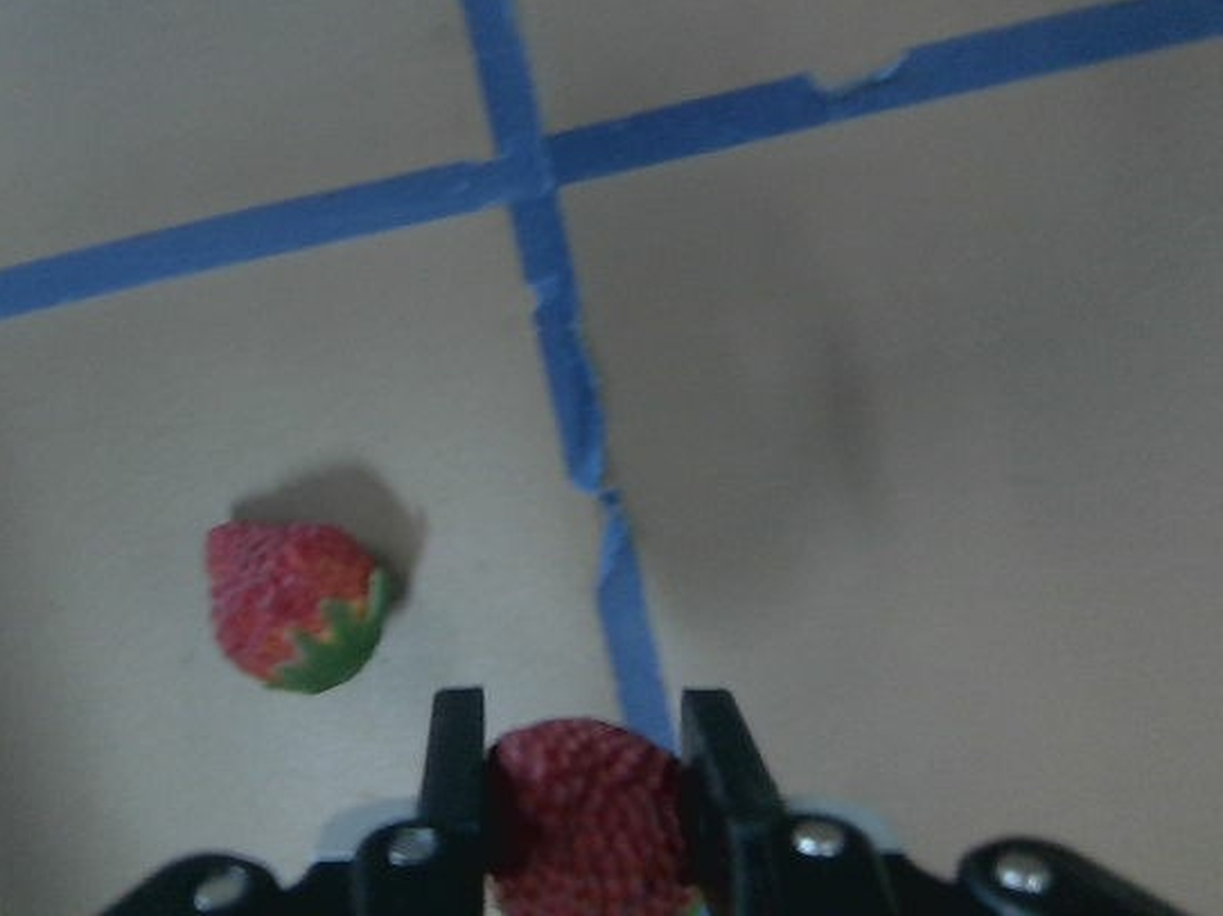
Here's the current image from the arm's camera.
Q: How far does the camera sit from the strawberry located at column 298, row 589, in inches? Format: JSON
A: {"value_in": 7.3}
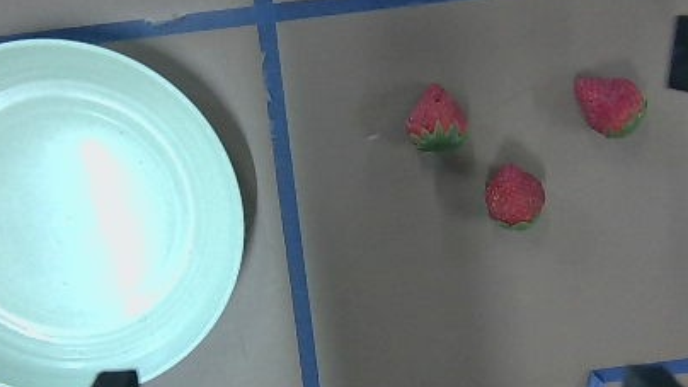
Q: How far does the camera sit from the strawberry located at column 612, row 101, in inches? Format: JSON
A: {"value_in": 16.3}
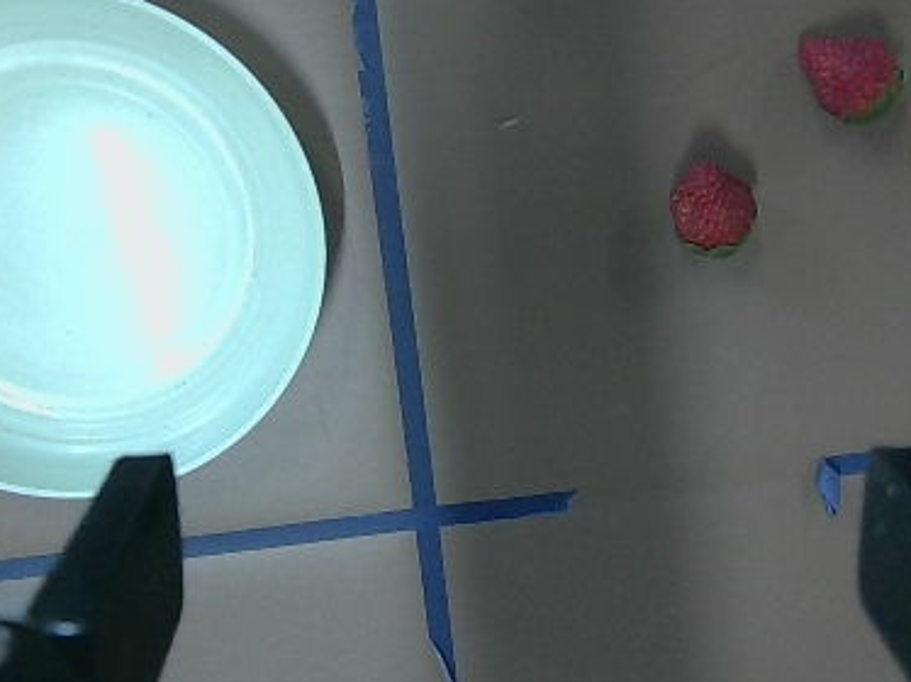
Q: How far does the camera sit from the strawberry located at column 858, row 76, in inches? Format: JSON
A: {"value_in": 16.3}
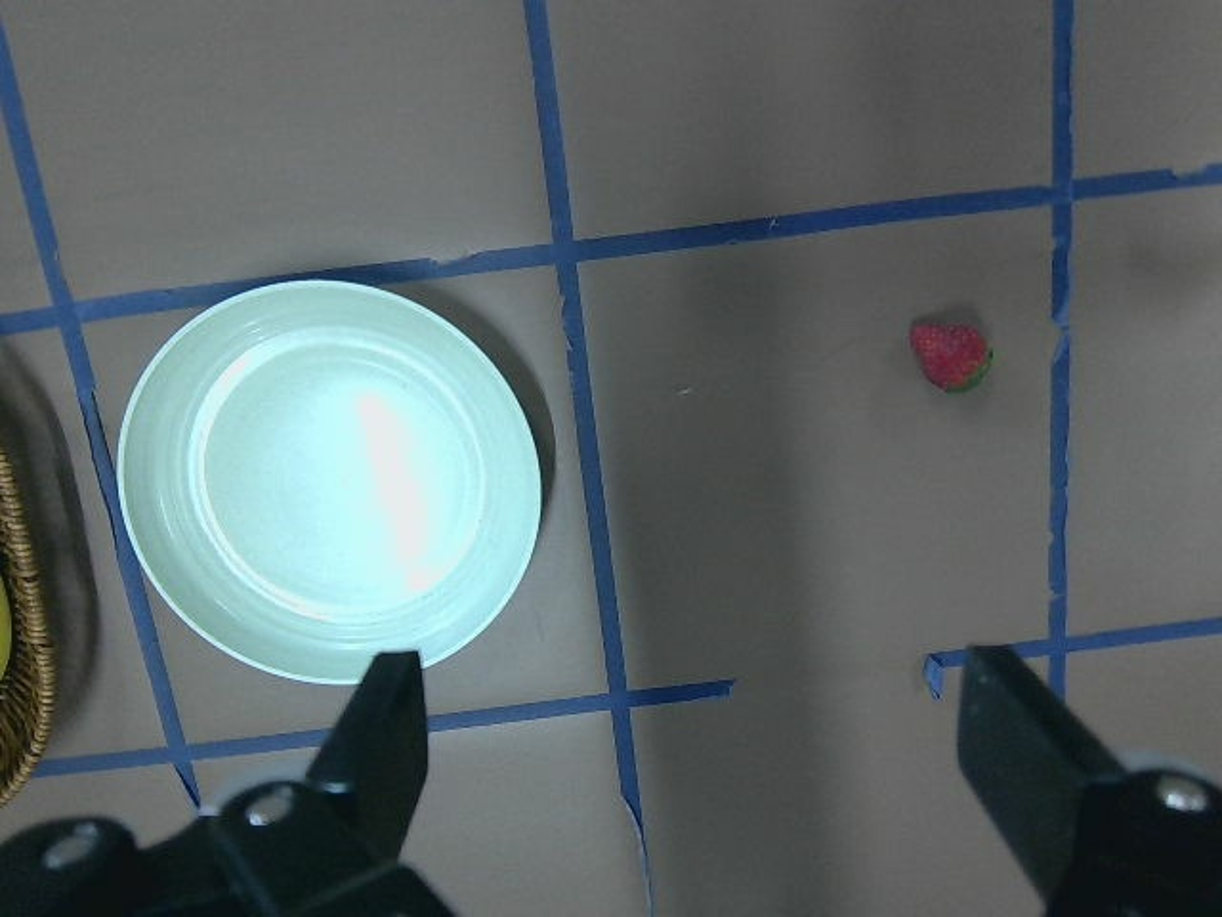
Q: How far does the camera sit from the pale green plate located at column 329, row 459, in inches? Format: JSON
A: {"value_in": 17.2}
